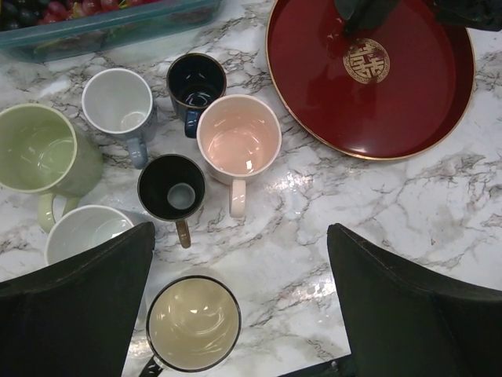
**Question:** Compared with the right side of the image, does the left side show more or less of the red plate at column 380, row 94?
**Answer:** less

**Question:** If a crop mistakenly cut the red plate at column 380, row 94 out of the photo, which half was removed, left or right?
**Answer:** right

